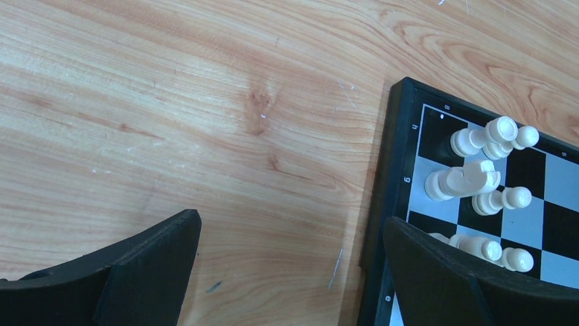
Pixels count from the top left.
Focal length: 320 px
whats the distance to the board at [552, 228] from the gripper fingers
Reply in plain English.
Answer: The fingertips are 17.0 cm from the board at [552, 228].
